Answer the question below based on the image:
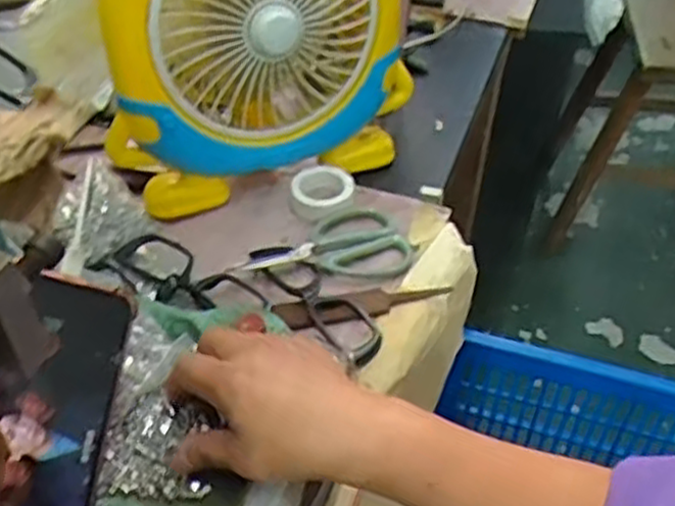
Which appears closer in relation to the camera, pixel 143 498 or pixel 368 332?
pixel 143 498

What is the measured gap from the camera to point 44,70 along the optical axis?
67.2cm

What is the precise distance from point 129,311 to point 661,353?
1.388 metres

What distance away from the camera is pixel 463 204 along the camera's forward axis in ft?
4.271

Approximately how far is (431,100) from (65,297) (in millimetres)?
482

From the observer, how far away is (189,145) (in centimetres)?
63.6

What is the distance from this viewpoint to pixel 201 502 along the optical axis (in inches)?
16.67

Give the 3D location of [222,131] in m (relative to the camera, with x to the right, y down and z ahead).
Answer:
(-0.093, -0.098, 0.629)

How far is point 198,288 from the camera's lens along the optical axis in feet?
1.926

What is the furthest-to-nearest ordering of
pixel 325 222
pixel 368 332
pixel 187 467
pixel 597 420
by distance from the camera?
1. pixel 597 420
2. pixel 325 222
3. pixel 368 332
4. pixel 187 467

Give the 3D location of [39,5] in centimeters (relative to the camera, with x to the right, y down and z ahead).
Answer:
(-24.9, -20.7, 65.1)

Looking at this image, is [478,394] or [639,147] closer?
[478,394]

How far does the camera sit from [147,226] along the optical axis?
65.0 centimetres

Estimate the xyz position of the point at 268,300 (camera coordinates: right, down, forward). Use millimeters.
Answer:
(-53, 36, 597)

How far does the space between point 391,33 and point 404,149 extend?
178 millimetres

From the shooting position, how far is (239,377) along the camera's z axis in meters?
0.401

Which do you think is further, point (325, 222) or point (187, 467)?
point (325, 222)

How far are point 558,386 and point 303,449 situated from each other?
0.716 meters

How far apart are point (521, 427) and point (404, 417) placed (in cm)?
76.7

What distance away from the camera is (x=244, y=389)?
397 millimetres

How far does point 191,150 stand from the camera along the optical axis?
0.642 m

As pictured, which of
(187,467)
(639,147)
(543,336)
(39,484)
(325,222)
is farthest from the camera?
(639,147)

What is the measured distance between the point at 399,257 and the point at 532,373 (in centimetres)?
46.8
